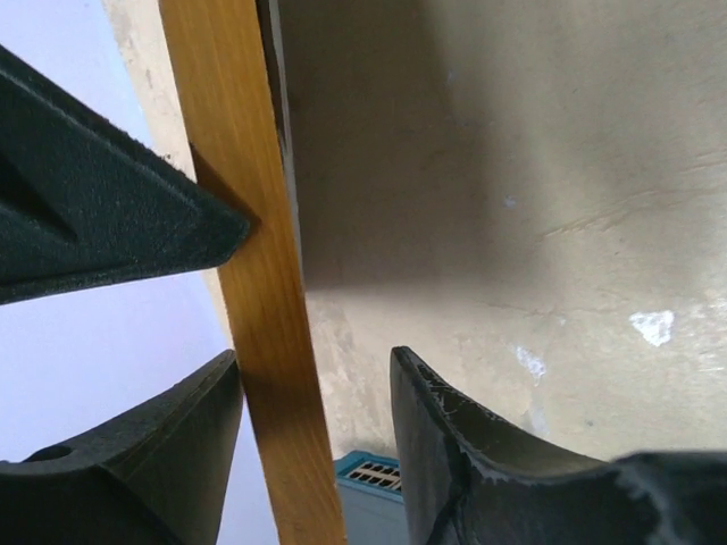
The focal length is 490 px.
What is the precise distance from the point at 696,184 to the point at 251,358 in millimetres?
171

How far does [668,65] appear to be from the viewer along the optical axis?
178 millimetres

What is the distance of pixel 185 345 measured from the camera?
2.076 ft

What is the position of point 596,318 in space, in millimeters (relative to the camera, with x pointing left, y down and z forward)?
(-107, 21, 228)

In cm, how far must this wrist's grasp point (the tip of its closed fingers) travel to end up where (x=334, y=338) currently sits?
26.9

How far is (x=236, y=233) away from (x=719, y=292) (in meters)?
0.18

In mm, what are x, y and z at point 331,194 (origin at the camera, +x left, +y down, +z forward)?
(24, -57, 357)

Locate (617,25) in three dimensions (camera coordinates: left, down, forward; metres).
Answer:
(-0.095, -0.093, 0.186)

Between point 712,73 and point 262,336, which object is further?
point 712,73

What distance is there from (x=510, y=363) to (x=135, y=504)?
0.24 meters

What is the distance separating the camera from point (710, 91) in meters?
0.17

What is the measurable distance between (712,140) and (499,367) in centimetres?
15.4

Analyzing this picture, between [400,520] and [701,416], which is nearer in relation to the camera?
[701,416]

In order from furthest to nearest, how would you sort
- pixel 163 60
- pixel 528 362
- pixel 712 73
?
1. pixel 163 60
2. pixel 528 362
3. pixel 712 73

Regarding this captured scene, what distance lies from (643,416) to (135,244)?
0.741 feet

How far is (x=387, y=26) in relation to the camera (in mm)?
269

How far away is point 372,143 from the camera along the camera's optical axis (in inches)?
12.06

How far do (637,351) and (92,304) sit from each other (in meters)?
0.58

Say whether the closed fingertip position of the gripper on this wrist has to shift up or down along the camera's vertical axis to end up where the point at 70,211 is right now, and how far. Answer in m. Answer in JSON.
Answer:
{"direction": "up", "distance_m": 0.038}

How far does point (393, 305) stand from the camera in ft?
1.11

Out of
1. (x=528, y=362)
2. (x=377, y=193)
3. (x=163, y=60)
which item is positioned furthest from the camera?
(x=163, y=60)

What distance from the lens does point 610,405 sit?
23.5 centimetres

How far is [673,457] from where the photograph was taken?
0.109 ft

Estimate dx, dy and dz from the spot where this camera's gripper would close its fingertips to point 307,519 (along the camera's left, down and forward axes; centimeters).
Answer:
(0.2, 4.3, -1.2)

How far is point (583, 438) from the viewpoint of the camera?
9.93 inches

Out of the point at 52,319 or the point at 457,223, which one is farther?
the point at 52,319

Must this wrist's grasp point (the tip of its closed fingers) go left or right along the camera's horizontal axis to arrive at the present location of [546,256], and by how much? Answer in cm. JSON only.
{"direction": "right", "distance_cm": 10.2}
